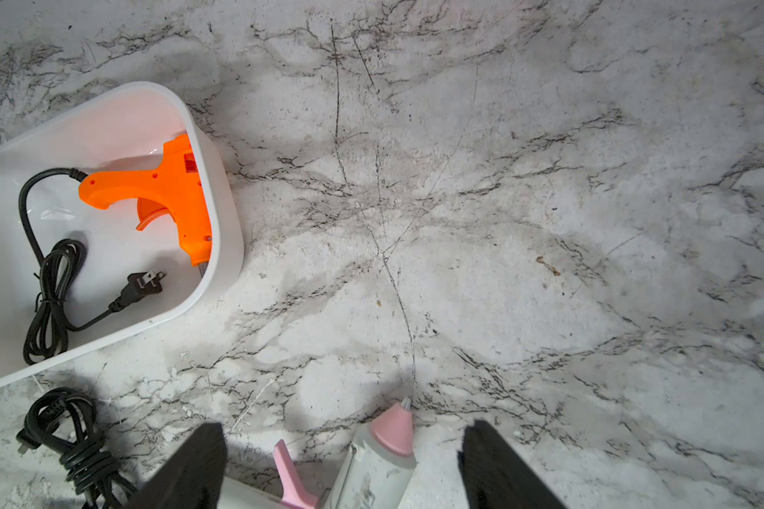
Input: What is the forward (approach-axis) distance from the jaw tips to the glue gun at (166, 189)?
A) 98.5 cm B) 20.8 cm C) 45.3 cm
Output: B
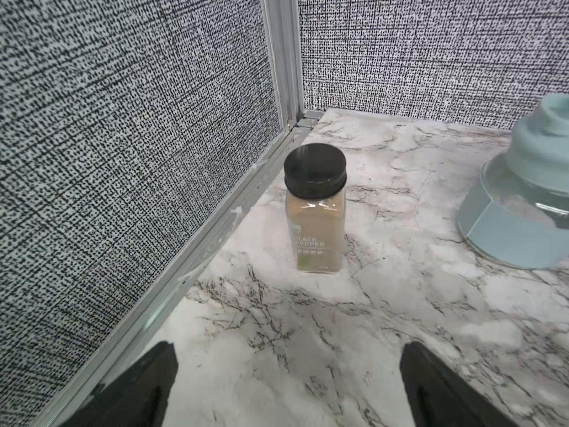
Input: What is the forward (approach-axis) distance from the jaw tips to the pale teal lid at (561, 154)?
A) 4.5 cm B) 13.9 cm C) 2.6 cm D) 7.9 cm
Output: D
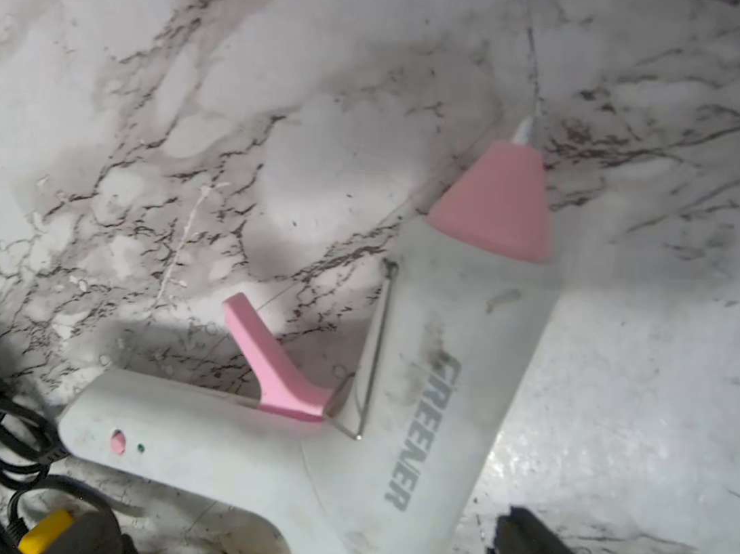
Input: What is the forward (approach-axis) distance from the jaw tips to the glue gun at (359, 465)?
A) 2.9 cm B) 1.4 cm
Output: A
